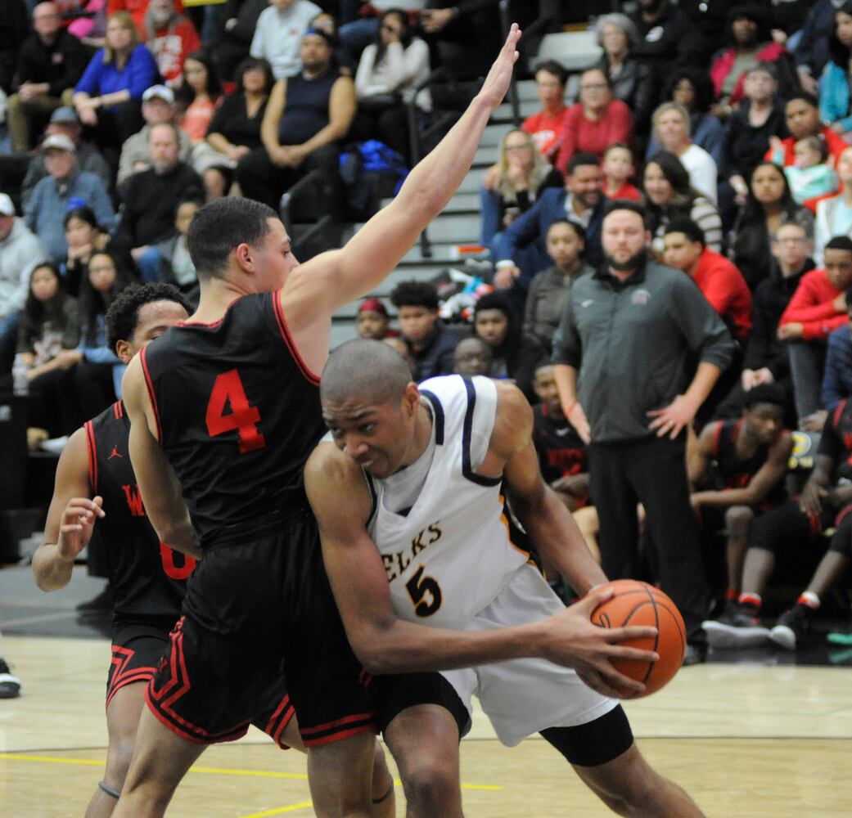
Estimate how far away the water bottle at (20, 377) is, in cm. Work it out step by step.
Endpoints: (19, 353), (20, 396)
Actual size ≈ 31.8 cm
Size in pixels = √((20 - 19)² + (396 - 353)²) = 43 px
Focal length ≈ 1580 px
Depth = focal length × actual size / size in pixels = 1580 × 31.8 / 43 = 1168.5 cm
